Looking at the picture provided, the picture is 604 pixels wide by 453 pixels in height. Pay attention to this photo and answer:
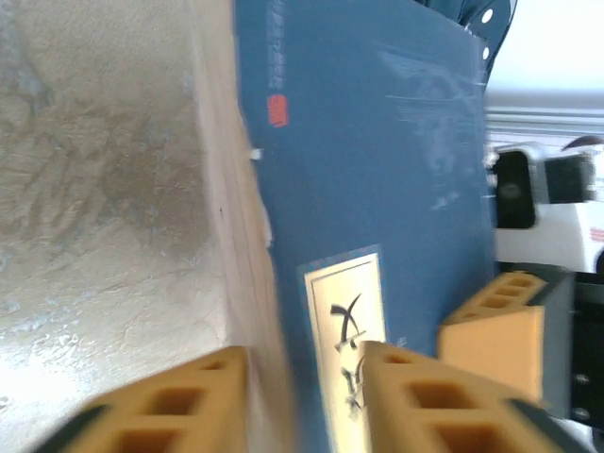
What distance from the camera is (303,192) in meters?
0.09

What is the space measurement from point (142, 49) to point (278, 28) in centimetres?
8.3

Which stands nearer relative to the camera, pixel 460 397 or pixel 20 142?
pixel 460 397

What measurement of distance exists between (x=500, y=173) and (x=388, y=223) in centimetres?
10.9

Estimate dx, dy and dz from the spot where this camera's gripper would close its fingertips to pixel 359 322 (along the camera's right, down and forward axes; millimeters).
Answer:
(16, -7, 10)

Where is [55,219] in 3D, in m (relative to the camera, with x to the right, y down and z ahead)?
(-0.083, -0.002, 0.125)

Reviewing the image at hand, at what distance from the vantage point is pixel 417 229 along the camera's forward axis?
0.405 ft

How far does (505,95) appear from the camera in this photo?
88.1cm

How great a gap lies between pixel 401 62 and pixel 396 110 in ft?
0.05

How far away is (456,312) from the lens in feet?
0.47

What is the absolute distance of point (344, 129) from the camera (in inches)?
3.88

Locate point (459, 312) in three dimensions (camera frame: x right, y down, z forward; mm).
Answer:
(63, 35, 142)

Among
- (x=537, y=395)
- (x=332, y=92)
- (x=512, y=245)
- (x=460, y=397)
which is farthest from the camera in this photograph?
(x=512, y=245)

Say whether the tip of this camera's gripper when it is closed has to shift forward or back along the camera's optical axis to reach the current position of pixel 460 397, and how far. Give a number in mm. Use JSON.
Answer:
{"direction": "back", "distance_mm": 28}

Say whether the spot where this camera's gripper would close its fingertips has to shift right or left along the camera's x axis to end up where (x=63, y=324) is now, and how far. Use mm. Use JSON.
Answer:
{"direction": "left", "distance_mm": 87}

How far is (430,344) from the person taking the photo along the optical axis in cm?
13.3

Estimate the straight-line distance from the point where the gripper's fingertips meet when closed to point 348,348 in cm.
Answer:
1.4

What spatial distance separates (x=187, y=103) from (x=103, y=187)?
0.174 ft

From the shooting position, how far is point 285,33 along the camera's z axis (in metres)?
0.08

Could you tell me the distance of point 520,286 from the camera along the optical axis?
0.16 m

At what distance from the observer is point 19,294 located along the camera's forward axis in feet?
0.39

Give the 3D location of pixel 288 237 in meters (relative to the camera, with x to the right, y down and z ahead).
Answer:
(-0.002, 0.003, 0.085)

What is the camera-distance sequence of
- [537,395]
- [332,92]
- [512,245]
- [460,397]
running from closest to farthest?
[460,397] < [332,92] < [537,395] < [512,245]

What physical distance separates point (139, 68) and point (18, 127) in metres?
0.05

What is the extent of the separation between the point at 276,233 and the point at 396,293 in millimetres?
54

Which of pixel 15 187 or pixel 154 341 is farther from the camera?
pixel 154 341
